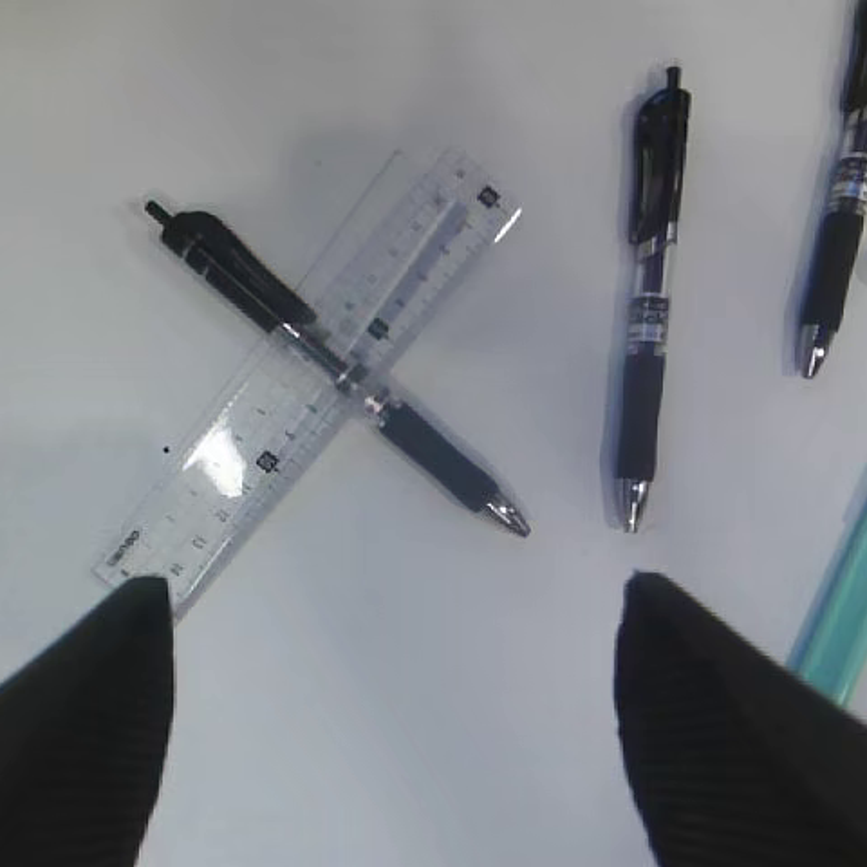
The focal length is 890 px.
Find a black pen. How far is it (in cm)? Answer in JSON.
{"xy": [661, 121], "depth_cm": 27.9}
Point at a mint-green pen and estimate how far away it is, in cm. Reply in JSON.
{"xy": [831, 658], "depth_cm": 27.1}
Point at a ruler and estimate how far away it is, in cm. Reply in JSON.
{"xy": [280, 410], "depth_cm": 26.0}
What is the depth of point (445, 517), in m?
0.27
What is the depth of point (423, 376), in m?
0.27
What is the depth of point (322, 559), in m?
0.26
